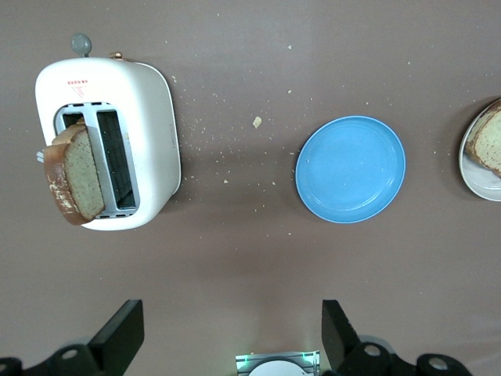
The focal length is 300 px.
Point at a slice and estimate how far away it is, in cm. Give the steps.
Position in the image: (68, 158)
Edge pixels: (62, 132), (83, 223)
Apparent size = sqrt((83 - 62)^2 + (223 - 132)^2) = 93 px
Actual size: about 10.6 cm
Distance from the camera = focal length * actual size / apparent size = 300 * 10.6 / 93 = 34.2 cm
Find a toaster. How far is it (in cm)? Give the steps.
Position in the image: (120, 95)
Edge pixels: (94, 57), (130, 228)
Apparent size = sqrt((130 - 94)^2 + (228 - 57)^2) = 175 px
Actual size: about 21.7 cm
Distance from the camera = focal length * actual size / apparent size = 300 * 21.7 / 175 = 37.2 cm
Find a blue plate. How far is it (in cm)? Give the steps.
Position in the image: (350, 168)
Edge pixels: (296, 169), (405, 169)
Apparent size = 405 - 296 = 109 px
Actual size: about 19.7 cm
Distance from the camera = focal length * actual size / apparent size = 300 * 19.7 / 109 = 54.2 cm
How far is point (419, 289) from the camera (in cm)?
65.3
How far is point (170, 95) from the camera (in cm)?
50.4
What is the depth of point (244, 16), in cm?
47.9
